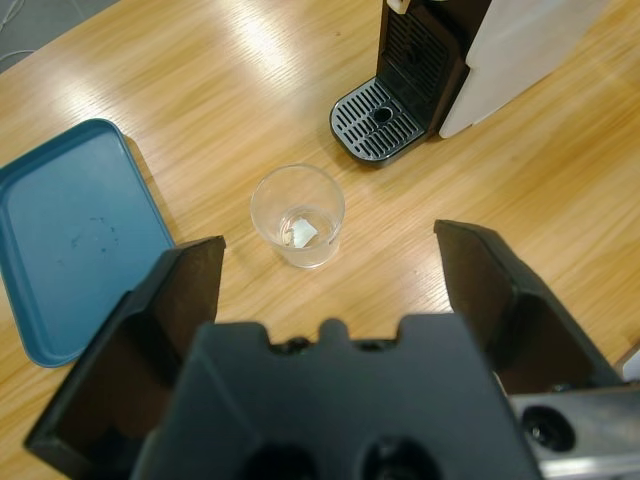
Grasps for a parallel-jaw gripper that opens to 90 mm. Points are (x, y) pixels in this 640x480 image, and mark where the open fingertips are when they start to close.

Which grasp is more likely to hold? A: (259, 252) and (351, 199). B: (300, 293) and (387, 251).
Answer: A

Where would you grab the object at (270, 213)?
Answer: [[247, 226], [345, 188]]

